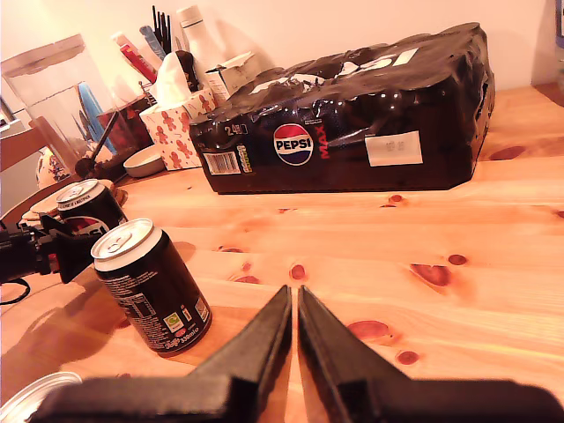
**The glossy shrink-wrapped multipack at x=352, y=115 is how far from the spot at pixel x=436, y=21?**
About 11.7in

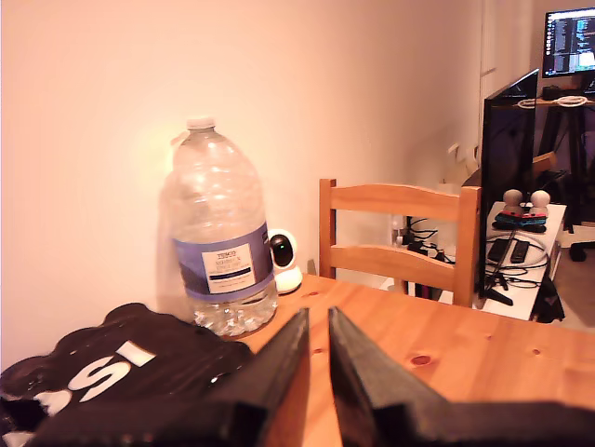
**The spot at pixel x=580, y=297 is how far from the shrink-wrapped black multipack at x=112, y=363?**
About 83.2in

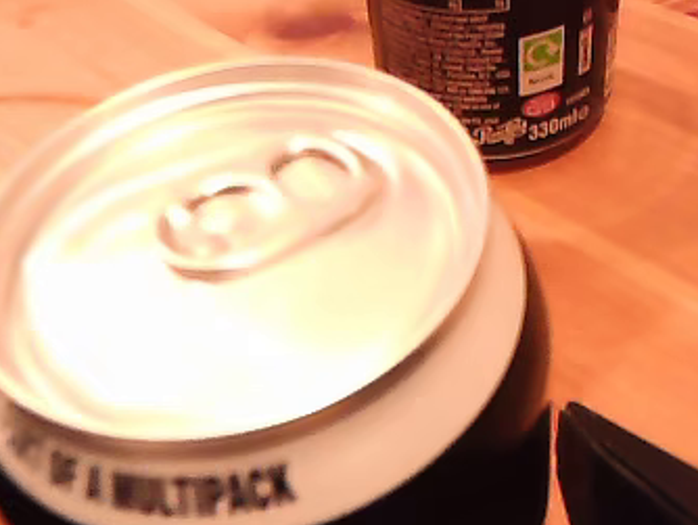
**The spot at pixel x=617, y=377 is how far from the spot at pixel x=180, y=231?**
About 5.7in

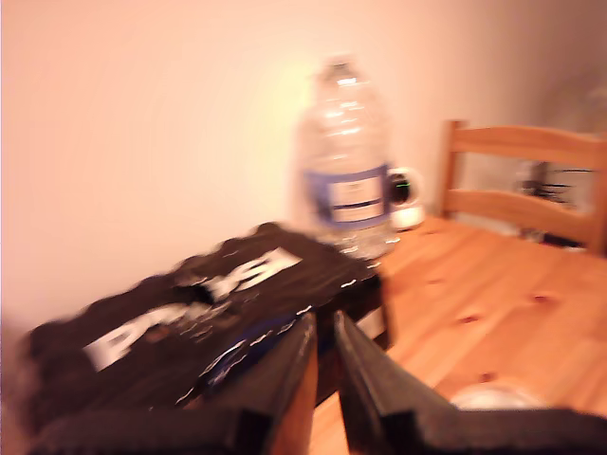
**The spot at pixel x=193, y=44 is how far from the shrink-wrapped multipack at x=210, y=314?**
About 14.4in

